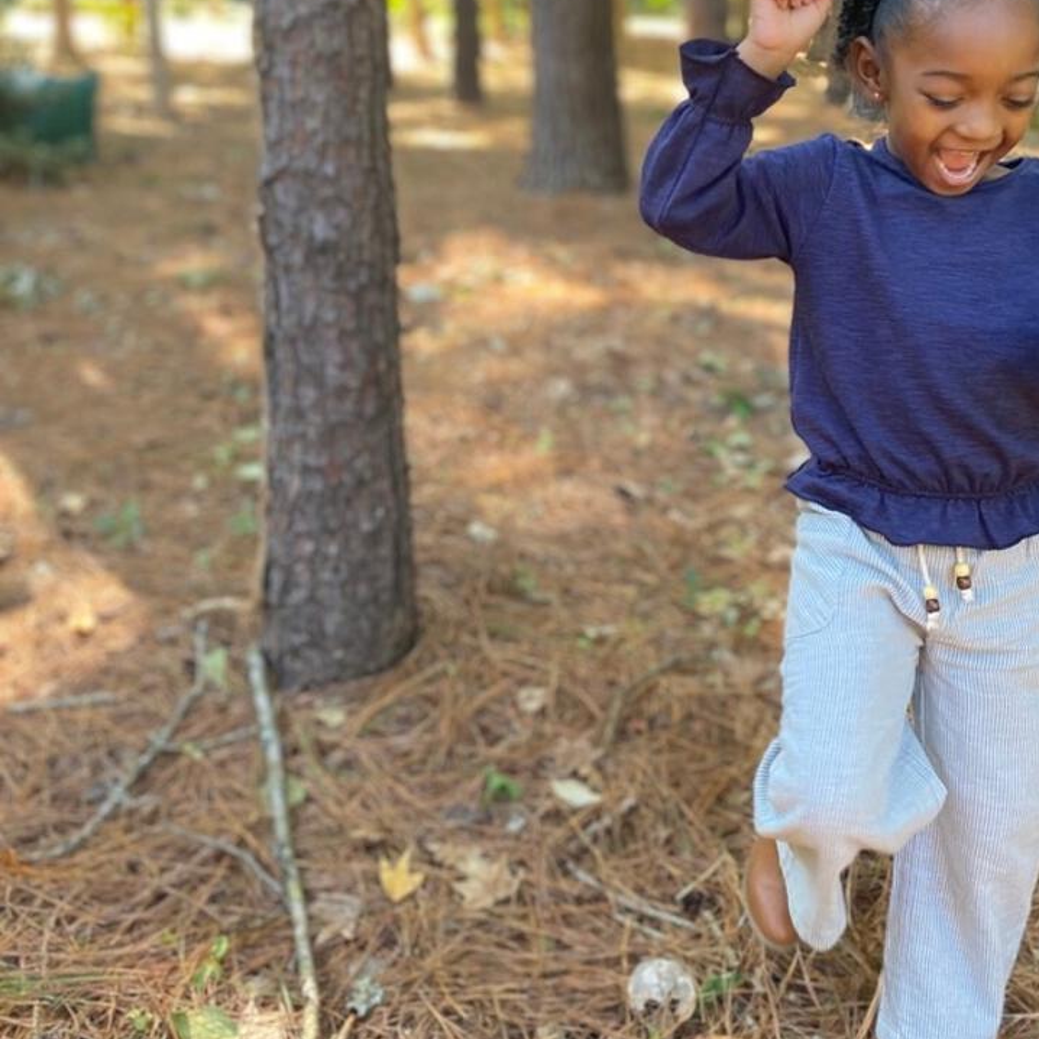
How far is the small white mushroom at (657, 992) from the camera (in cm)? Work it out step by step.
Endpoints: (626, 992), (697, 992)
Physical span ~ 12.3 cm
Apparent span = 697 - 626 = 71 px
Focal length ~ 1350 px
Depth = focal length * physical span / apparent span = 1350 * 12.3 / 71 = 233.9 cm
